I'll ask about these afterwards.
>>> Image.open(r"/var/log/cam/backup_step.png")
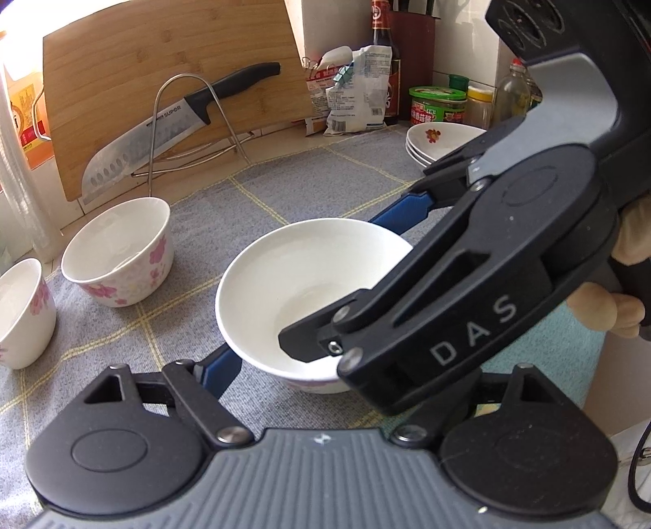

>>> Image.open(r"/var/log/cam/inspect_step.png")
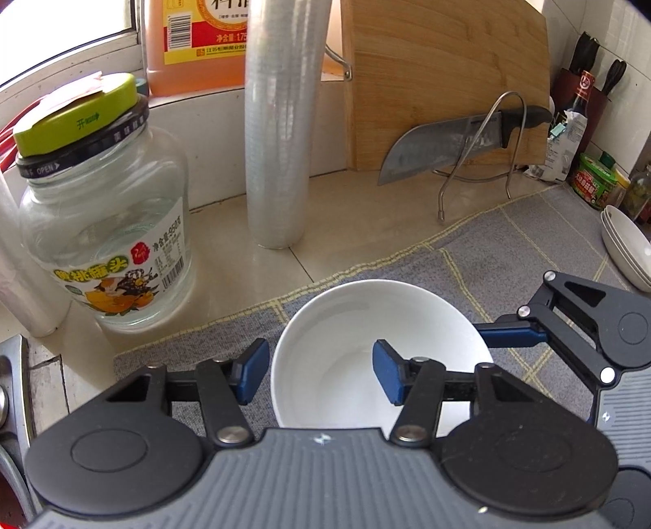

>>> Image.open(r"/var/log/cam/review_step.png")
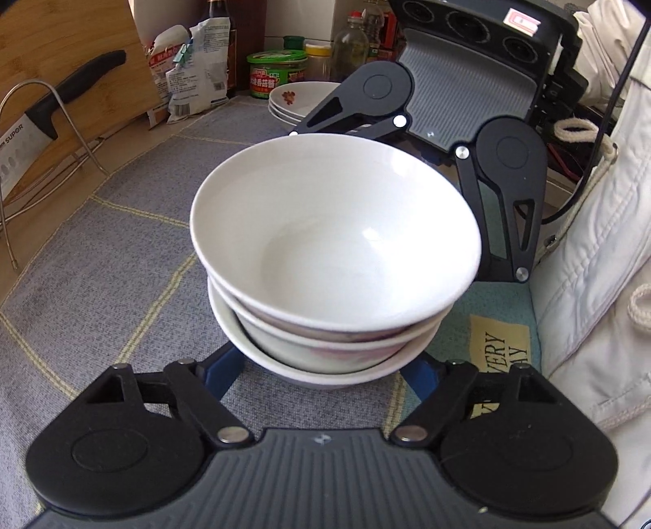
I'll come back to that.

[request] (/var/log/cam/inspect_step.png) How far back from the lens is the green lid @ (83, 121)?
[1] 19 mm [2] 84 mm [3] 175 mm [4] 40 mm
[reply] 2
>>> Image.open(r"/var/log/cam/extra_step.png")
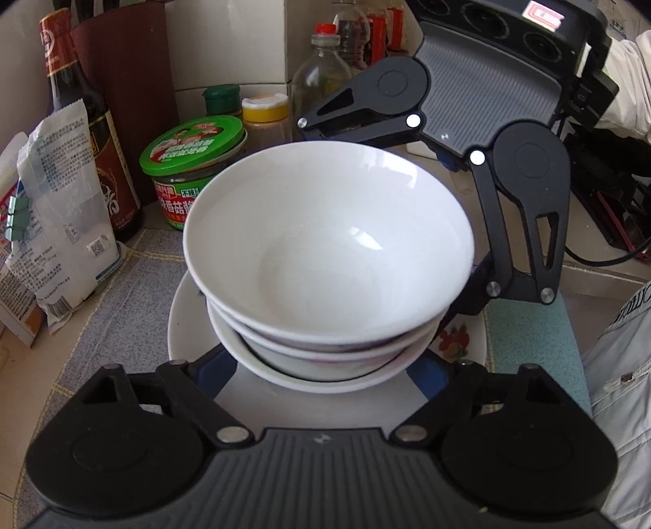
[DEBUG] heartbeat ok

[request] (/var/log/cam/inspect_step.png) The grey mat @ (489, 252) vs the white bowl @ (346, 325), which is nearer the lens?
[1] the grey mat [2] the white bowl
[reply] 2
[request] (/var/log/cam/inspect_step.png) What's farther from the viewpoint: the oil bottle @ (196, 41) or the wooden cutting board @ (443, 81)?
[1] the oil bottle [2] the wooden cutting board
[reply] 2
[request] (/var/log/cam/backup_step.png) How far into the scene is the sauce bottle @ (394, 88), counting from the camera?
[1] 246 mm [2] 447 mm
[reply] 2
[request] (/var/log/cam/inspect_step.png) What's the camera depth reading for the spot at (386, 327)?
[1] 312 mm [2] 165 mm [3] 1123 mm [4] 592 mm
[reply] 2
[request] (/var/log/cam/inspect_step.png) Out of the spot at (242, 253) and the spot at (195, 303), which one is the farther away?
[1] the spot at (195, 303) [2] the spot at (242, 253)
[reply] 2
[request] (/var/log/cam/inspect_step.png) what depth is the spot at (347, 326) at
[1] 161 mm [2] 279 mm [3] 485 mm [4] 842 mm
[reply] 1
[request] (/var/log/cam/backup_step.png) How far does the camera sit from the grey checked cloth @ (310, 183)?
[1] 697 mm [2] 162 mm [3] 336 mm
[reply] 3
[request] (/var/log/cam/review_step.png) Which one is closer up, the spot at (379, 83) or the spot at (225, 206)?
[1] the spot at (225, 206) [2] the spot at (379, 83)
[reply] 1
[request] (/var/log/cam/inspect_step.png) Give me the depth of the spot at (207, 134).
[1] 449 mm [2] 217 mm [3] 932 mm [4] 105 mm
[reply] 2
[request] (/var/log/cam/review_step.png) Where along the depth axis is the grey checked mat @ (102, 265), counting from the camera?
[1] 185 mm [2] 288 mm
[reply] 1
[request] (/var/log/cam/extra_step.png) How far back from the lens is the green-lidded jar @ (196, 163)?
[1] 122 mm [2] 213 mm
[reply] 2
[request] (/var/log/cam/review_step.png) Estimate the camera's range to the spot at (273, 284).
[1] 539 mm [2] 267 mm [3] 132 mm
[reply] 3
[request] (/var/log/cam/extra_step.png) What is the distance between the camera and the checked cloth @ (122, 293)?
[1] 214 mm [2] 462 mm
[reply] 1
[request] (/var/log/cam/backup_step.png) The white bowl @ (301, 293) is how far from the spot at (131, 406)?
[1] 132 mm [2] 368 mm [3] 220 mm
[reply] 1
